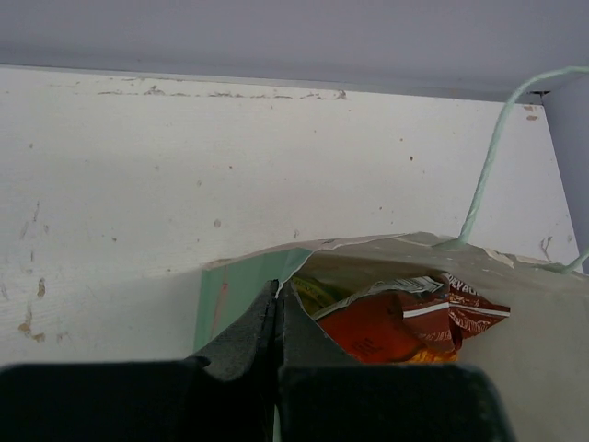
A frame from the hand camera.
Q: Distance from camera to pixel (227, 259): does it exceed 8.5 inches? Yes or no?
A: yes
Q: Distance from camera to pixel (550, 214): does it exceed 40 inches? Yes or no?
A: no
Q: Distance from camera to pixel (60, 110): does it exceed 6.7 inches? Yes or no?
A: yes
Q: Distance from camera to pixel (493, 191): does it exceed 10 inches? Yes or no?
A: yes
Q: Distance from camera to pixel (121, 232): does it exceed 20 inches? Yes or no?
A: no
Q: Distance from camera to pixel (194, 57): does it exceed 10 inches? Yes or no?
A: yes
